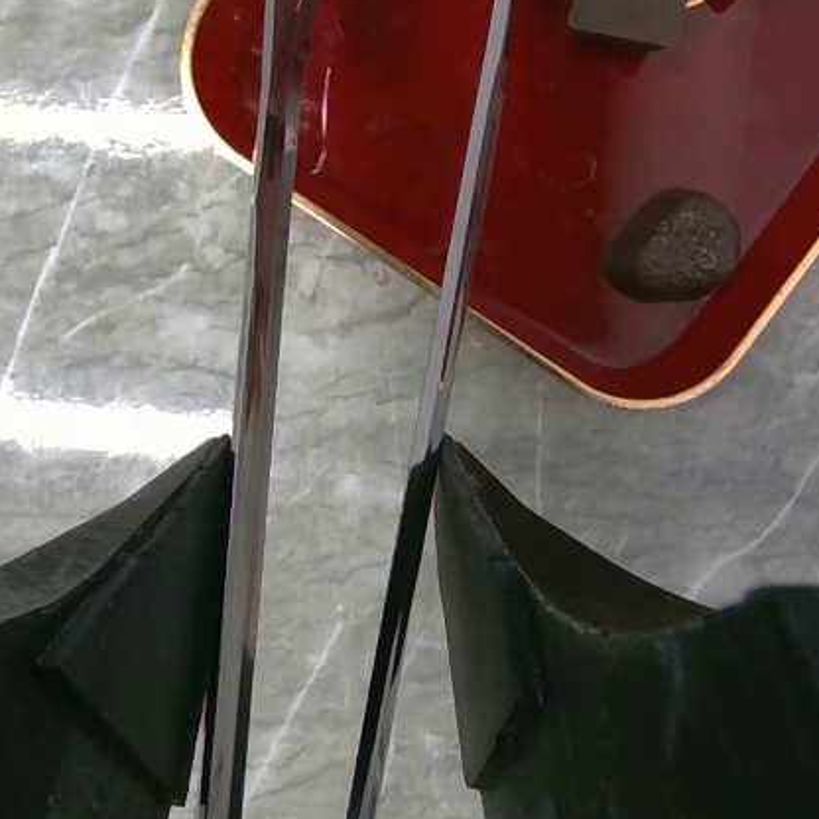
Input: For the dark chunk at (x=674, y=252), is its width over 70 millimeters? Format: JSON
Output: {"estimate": false}
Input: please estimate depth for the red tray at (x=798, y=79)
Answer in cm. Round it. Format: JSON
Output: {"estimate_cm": 21}
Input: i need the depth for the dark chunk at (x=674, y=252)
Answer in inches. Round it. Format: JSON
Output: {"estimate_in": 8}
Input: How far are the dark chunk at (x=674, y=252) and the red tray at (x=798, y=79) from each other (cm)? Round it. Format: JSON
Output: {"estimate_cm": 6}
